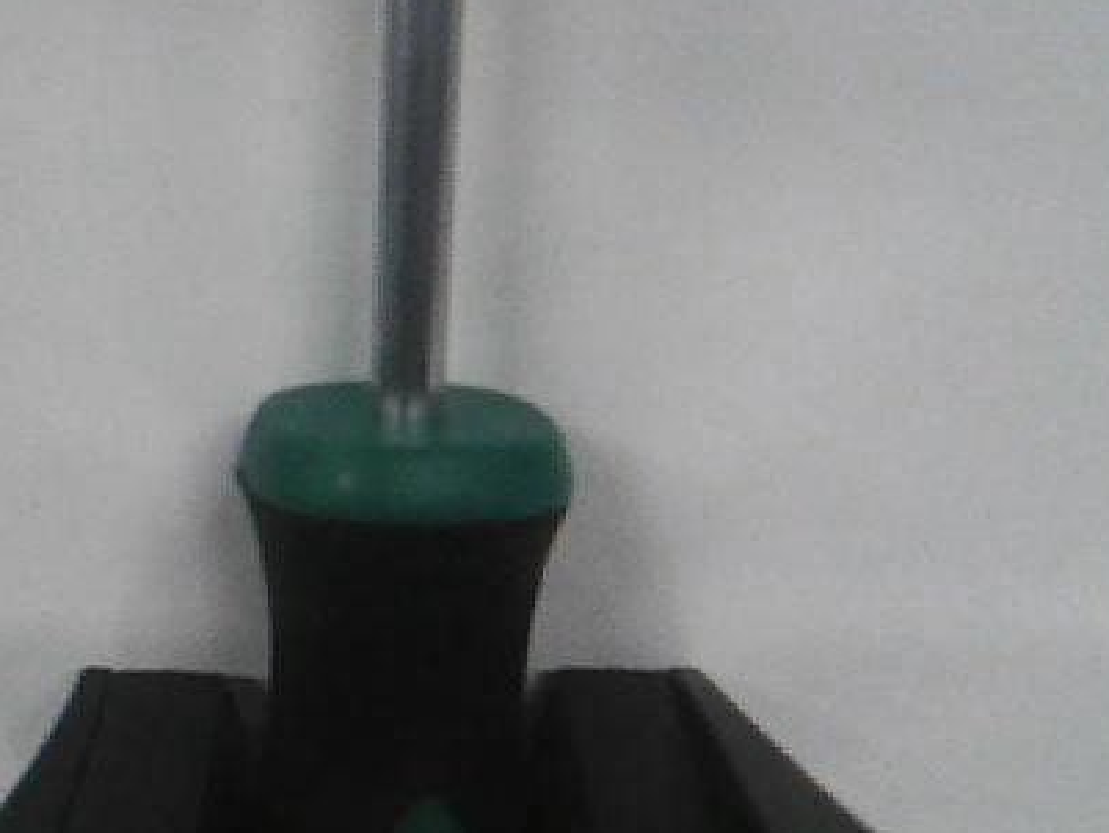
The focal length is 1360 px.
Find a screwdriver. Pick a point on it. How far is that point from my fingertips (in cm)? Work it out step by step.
Where the fingertips would meet: pixel (394, 751), depth ≈ 12.0 cm
Screwdriver: pixel (409, 492), depth ≈ 9.3 cm
Forward = object depth − fingertip depth = 9.3 − 12.0 = -2.7 cm
Right of the fingertips ≈ 0.1 cm
Down from the fingertips ≈ -2.4 cm
Distance = √(forward² + right² + down²) = √((-2.7)² + 0.1² + (-2.4)²) = 3.6 cm
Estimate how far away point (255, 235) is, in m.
0.125
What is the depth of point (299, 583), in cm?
9.5
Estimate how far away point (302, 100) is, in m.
0.122
